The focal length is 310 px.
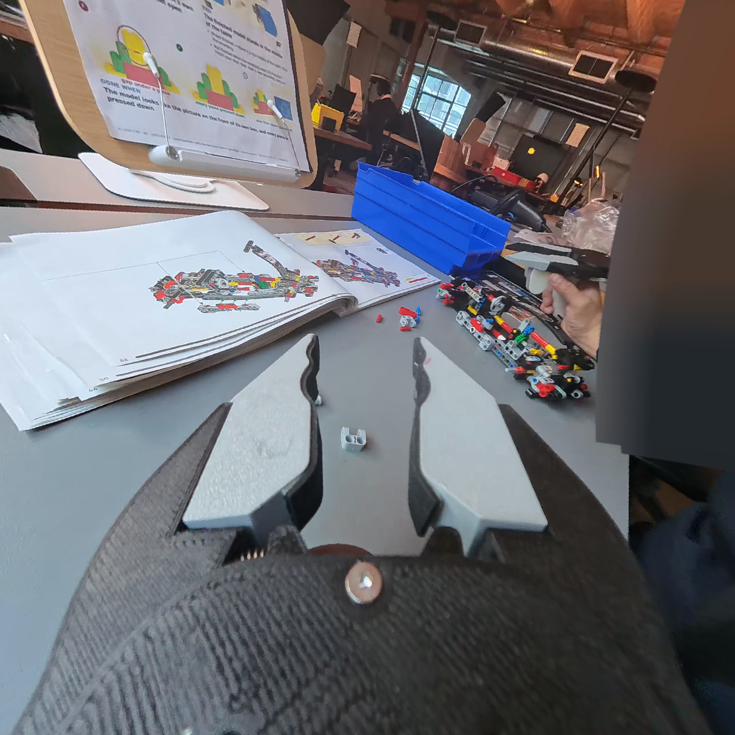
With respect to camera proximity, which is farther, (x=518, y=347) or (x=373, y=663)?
(x=518, y=347)

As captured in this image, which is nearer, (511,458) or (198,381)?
(511,458)

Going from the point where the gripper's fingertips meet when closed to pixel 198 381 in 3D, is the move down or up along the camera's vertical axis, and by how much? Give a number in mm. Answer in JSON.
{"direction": "down", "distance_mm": 24}

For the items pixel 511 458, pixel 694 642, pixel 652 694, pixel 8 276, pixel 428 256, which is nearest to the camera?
pixel 652 694

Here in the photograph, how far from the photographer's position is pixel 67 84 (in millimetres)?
276

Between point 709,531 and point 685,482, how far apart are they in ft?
0.570

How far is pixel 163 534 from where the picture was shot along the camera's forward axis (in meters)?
0.060

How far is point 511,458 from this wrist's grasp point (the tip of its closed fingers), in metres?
0.092

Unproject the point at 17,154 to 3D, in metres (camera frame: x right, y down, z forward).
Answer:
(-0.436, -0.265, 0.383)

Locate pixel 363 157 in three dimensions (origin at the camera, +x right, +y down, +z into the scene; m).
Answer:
(-0.030, -1.748, 2.571)

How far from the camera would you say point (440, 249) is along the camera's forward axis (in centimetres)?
57.3

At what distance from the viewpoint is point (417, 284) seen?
0.485m

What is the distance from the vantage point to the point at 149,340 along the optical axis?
0.692 ft

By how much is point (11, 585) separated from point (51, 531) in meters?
0.020

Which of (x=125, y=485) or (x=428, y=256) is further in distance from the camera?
(x=428, y=256)

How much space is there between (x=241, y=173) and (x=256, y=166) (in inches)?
0.95

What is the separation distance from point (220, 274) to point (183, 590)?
30.0cm

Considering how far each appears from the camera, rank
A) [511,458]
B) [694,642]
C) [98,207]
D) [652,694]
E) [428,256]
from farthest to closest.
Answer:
1. [428,256]
2. [98,207]
3. [694,642]
4. [511,458]
5. [652,694]

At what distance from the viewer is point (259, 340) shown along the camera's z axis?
10.06 inches

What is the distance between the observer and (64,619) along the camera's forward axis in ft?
0.358

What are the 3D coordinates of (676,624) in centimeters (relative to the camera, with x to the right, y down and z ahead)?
(20.1, 16.7, 20.1)

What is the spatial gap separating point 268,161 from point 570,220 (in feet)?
2.862

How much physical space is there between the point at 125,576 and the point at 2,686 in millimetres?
109

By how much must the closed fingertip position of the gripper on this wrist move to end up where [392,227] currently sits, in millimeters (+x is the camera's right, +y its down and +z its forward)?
(51, -266, 468)

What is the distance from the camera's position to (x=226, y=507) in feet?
0.213

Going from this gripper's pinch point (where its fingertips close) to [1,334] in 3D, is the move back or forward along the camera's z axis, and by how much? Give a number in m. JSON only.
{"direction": "forward", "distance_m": 0.037}

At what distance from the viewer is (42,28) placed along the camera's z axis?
261 mm
